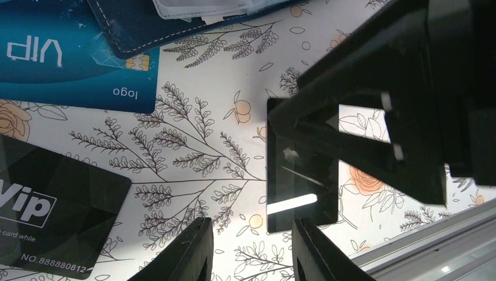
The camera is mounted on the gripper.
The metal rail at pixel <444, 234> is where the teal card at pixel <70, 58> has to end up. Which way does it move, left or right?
right
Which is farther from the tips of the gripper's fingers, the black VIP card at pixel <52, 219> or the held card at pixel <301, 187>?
black VIP card
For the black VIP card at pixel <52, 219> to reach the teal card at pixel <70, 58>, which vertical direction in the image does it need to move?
up
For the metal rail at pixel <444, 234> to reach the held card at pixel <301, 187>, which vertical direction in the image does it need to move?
up
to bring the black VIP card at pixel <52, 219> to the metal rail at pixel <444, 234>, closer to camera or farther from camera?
farther
